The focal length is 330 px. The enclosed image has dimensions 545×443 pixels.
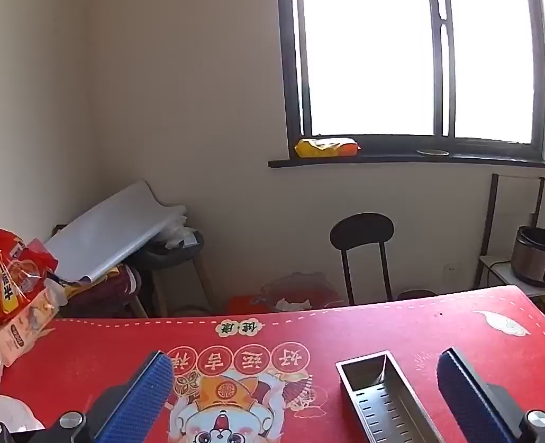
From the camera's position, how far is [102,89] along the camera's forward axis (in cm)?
119.1

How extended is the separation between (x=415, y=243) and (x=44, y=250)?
1.454 meters

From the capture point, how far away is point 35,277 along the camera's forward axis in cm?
69.1

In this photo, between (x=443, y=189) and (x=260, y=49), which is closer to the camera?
(x=260, y=49)

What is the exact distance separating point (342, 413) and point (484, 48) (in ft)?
5.529

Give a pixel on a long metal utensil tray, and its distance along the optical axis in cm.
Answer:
(400, 435), 37.1 cm

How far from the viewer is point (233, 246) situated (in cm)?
141.1

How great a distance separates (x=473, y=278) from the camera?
147.9 centimetres

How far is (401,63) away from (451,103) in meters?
0.297

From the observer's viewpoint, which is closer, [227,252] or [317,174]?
[317,174]

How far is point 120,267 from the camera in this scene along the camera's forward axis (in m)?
0.963

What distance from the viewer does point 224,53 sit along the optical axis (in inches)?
45.78

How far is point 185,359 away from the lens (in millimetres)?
582

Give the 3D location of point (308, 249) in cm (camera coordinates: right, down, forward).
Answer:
(15.8, 11.9, 141.4)

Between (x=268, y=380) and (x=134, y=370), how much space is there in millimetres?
275

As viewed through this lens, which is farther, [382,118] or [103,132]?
[382,118]

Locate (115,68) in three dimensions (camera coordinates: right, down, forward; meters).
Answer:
(-0.674, -0.660, 1.162)

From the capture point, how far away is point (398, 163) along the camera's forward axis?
4.192 ft

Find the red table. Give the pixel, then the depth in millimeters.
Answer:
(490, 340), 513 millimeters
